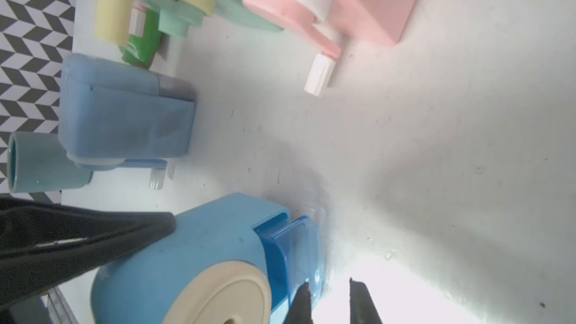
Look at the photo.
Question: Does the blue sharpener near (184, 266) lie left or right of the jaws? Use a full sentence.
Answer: The blue sharpener near (184, 266) lies to the gripper's left.

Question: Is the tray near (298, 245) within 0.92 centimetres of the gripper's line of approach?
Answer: No.

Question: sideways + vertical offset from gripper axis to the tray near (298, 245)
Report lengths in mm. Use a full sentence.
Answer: The sideways and vertical offset from the gripper's axis to the tray near (298, 245) is 9 millimetres left and 21 millimetres down.

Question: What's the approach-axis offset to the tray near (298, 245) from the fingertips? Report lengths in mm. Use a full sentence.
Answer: Ignoring sideways offset, the tray near (298, 245) is ahead of the fingertips along the gripper's axis by 39 millimetres.

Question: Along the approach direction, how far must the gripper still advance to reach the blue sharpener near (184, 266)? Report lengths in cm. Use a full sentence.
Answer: To be level with the blue sharpener near (184, 266), the gripper must still advance 1.4 centimetres.

